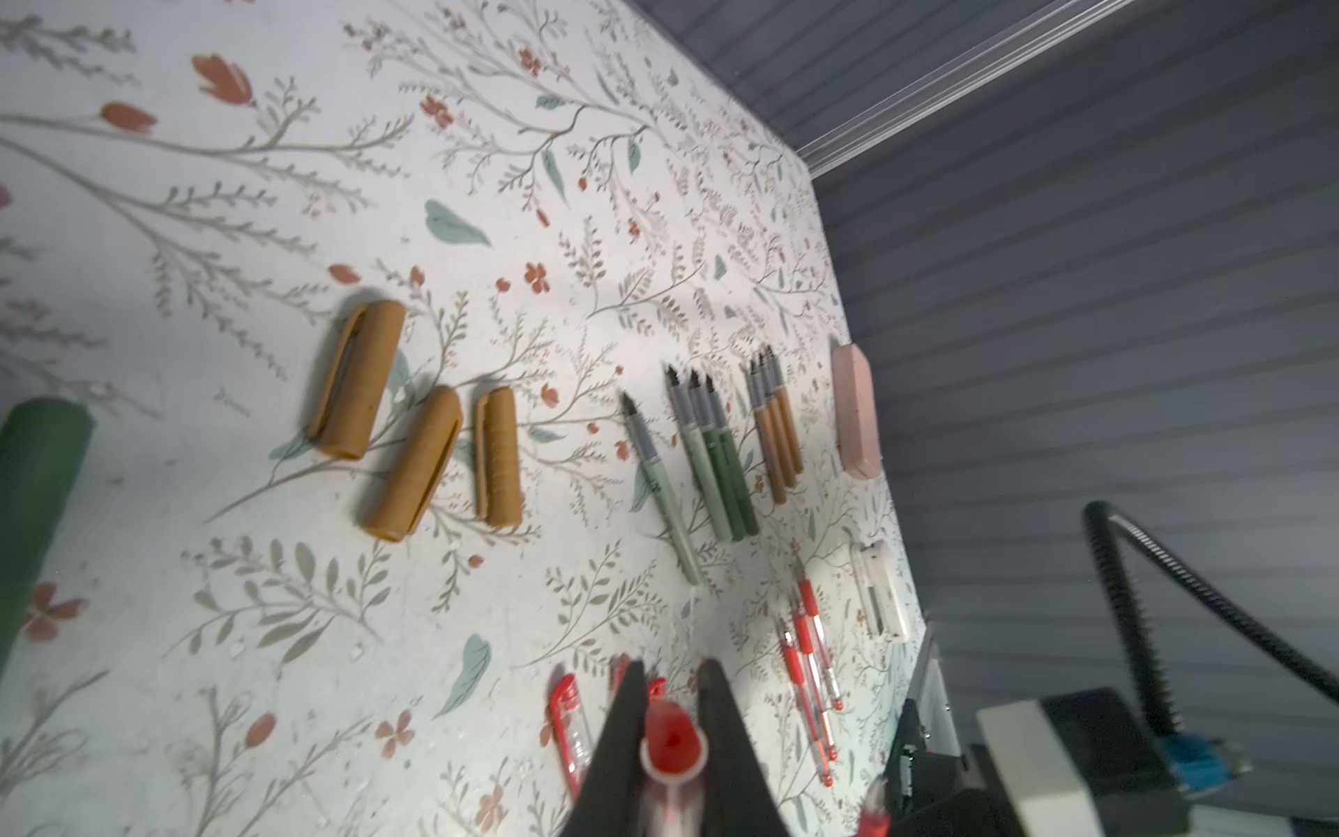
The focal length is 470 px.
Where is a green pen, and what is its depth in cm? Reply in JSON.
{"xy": [653, 466], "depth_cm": 27.9}
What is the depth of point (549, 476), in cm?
22.8
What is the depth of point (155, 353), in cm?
13.0
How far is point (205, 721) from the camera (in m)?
0.12
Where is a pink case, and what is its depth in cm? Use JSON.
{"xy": [853, 385], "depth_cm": 59.5}
